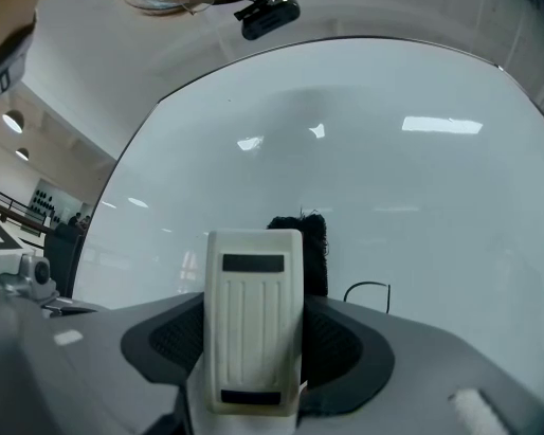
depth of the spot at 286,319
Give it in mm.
70
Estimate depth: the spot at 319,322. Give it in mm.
64
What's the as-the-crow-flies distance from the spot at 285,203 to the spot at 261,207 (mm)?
22
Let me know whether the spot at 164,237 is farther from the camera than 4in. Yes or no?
Yes.
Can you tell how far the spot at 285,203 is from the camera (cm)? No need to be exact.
14
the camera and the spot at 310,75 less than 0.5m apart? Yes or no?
Yes.
